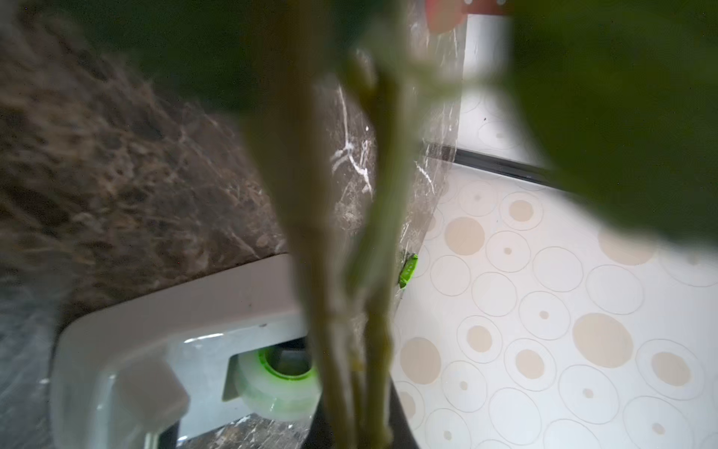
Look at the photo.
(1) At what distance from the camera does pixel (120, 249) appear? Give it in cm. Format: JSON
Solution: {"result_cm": 8.7}
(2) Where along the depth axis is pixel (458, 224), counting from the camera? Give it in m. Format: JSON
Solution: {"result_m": 0.719}
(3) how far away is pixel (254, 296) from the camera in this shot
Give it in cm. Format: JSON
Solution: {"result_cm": 11.7}
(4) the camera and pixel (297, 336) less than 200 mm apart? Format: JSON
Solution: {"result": true}
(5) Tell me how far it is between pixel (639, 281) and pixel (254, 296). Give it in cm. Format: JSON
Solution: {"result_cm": 82.9}
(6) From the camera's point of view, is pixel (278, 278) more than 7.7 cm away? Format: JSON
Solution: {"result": true}
